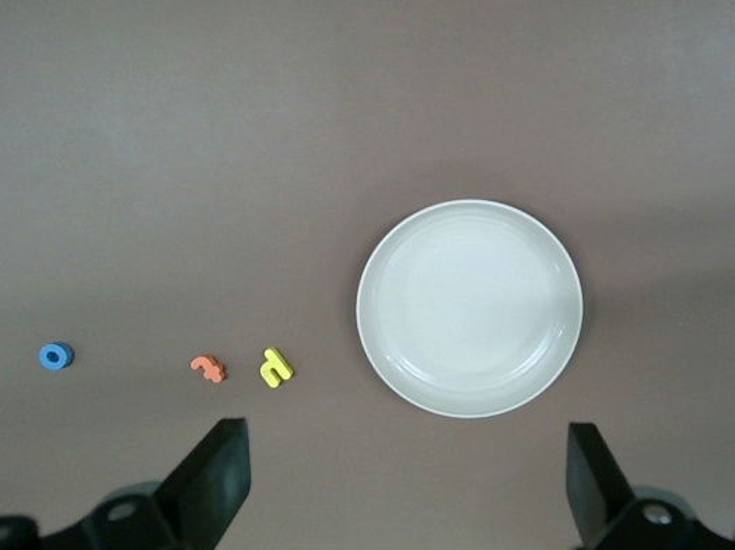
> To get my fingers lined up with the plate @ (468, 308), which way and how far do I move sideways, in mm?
32 mm right or so.
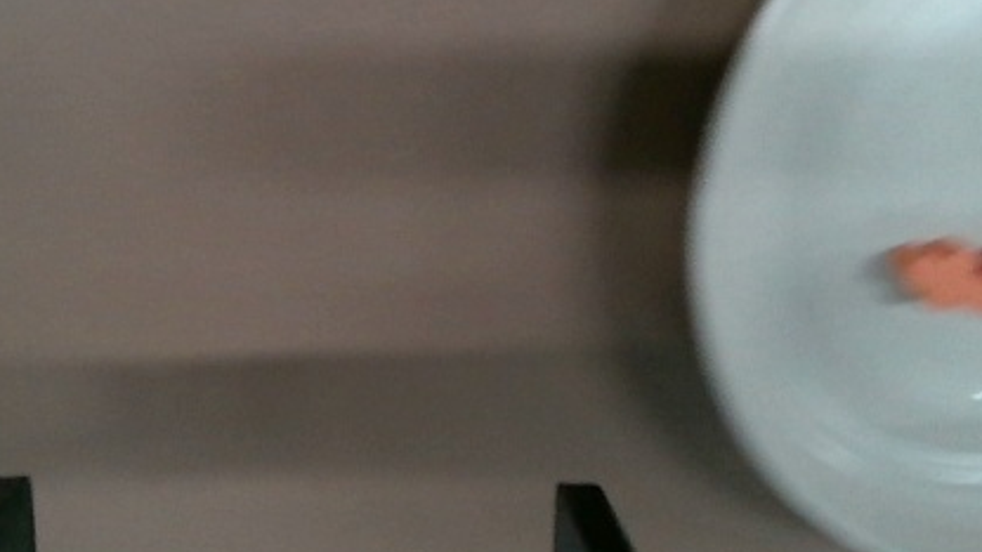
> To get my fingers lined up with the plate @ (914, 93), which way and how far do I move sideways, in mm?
140 mm right or so.
